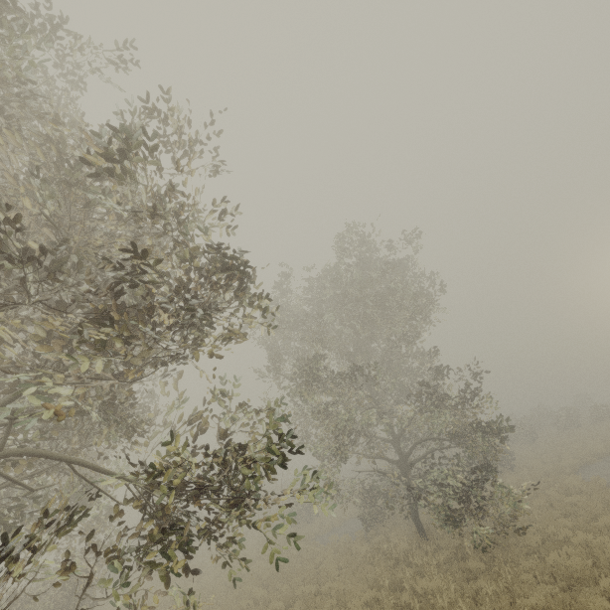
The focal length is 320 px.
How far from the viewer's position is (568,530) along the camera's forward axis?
38.7ft

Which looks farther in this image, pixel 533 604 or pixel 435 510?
pixel 435 510

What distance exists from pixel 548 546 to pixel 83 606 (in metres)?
18.1

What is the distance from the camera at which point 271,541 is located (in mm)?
4684

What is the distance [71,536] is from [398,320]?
1530 cm

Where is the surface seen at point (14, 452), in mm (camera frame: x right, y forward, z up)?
(-4562, 4998, -2323)

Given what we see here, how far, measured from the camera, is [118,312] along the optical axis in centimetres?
440

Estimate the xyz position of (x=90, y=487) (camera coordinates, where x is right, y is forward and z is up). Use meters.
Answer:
(-5.55, 8.22, -4.74)

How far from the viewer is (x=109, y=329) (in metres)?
3.98

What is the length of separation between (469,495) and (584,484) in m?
8.54

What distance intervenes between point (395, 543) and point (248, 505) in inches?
565

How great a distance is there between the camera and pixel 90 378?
508 centimetres

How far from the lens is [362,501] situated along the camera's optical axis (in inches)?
755

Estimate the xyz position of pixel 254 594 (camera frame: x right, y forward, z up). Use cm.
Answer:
(-219, 1370, -1267)

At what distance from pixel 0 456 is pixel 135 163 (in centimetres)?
492

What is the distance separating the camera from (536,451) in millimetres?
26774

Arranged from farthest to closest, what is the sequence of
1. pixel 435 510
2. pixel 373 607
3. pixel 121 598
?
1. pixel 121 598
2. pixel 435 510
3. pixel 373 607

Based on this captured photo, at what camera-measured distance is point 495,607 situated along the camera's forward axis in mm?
8201

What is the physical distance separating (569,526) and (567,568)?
10.9 ft

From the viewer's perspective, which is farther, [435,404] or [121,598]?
[121,598]

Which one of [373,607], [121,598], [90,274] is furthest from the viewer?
[121,598]

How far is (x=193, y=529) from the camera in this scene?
3155cm

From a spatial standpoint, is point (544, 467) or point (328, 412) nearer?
point (328, 412)
